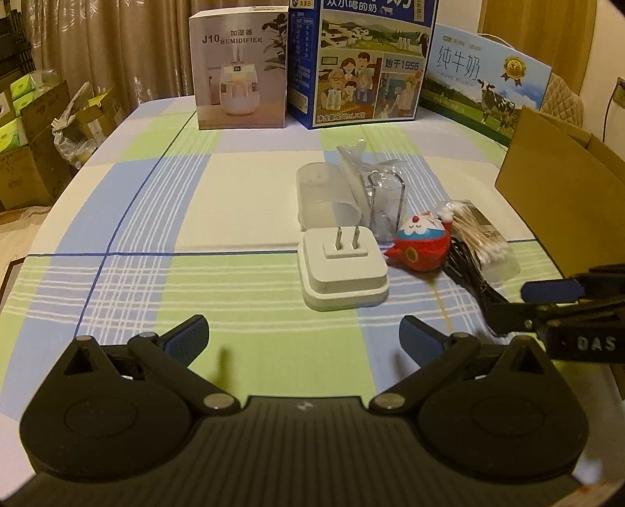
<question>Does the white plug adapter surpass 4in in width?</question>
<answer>No</answer>
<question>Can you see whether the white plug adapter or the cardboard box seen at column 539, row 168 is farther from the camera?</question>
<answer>The cardboard box</answer>
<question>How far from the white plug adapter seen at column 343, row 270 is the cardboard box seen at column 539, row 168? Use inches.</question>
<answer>11.1in</answer>
